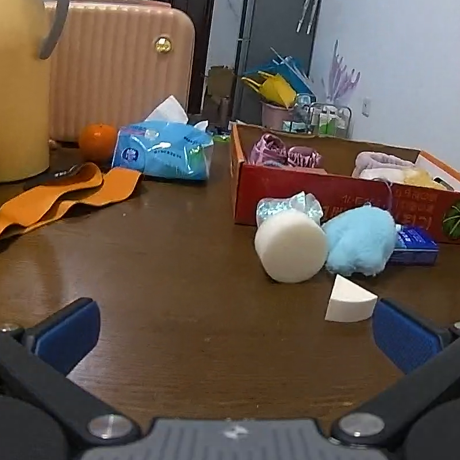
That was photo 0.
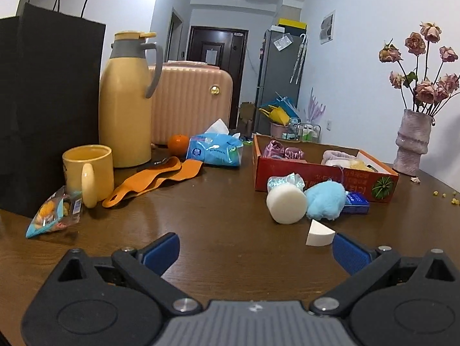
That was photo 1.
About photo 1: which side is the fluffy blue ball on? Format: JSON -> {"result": "right"}
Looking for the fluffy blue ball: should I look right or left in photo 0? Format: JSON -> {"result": "right"}
